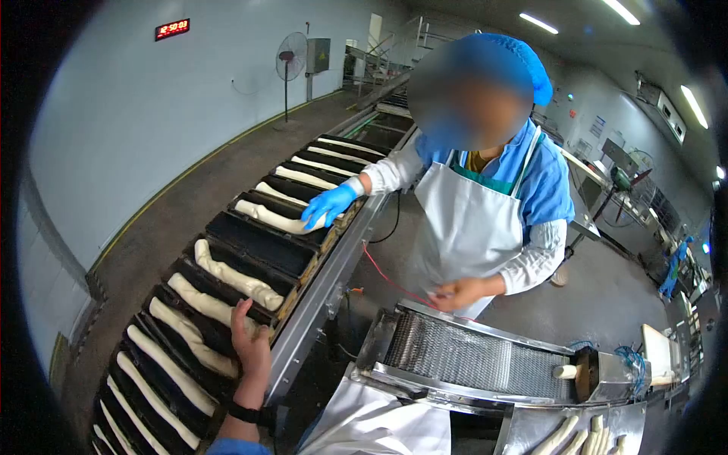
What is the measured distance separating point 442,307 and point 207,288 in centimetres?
58.3

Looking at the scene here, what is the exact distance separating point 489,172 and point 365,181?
35.0 centimetres

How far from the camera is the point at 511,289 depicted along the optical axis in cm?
46.5

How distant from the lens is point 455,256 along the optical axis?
2.034 ft

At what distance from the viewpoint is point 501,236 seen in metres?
0.513

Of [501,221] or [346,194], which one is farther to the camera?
[346,194]

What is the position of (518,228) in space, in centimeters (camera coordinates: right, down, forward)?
(36.0, -2.2, 49.7)

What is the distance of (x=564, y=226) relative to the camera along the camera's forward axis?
1.409 ft

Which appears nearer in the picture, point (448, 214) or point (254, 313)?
point (254, 313)

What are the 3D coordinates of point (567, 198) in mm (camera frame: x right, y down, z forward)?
(466, -92, 409)

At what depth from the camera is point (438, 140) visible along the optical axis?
61.5 cm

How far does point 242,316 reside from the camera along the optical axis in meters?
0.356

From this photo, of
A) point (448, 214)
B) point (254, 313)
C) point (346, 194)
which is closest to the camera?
point (254, 313)

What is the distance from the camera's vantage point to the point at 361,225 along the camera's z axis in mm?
757

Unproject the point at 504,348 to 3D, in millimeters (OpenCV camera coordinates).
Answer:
(393, 331, 556)

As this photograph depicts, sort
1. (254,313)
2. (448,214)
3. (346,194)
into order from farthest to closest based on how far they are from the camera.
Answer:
(346,194) → (448,214) → (254,313)

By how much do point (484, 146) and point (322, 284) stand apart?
0.539 m

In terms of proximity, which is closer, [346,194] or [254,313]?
[254,313]

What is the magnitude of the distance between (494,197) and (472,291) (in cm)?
22.2

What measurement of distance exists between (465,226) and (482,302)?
0.455 metres

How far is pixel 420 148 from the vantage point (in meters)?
0.601

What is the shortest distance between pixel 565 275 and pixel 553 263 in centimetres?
204.9

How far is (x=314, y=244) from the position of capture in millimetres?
611
